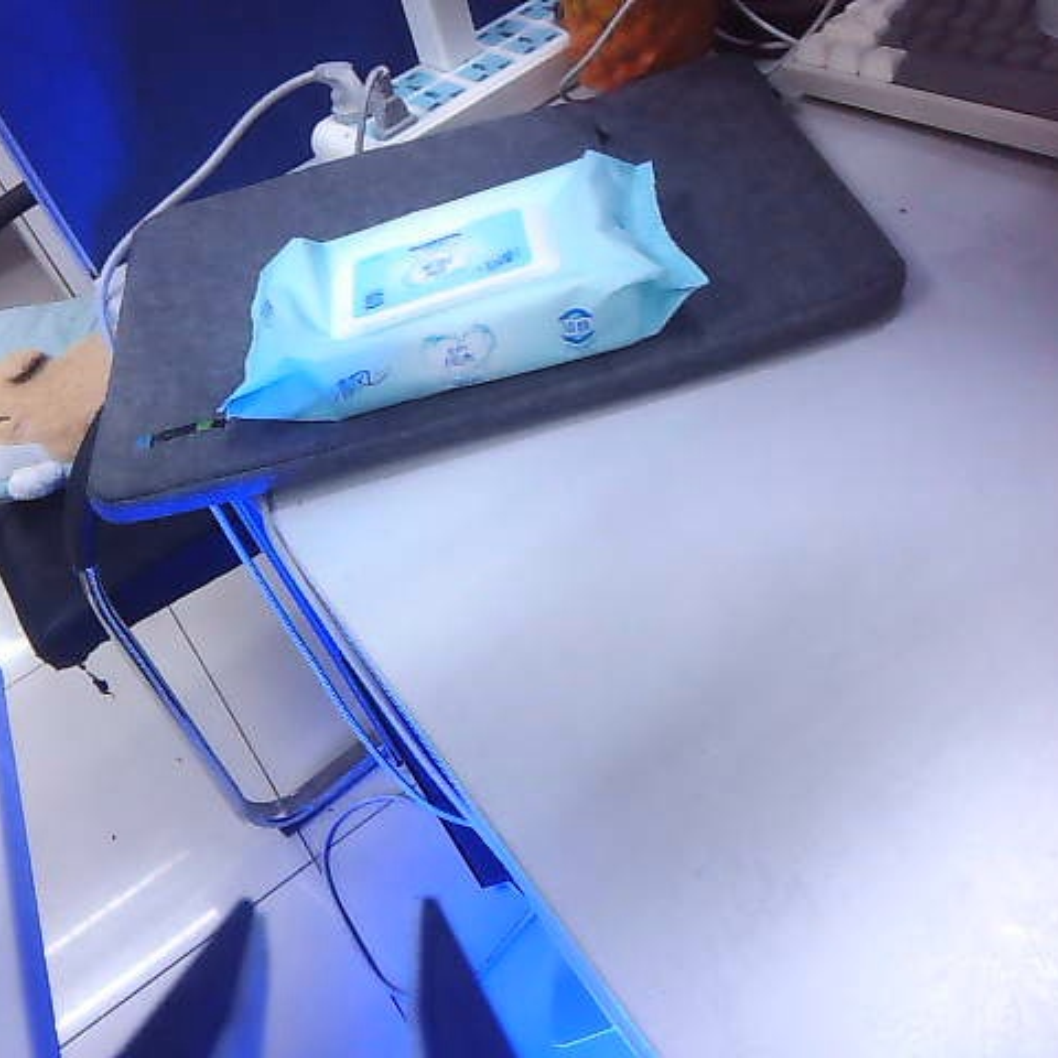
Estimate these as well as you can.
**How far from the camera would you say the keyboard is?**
Its depth is about 52.8 centimeters.

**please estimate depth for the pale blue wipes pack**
Depth: 46.5 centimeters.

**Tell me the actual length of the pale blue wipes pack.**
It measures roughly 21.4 centimeters.

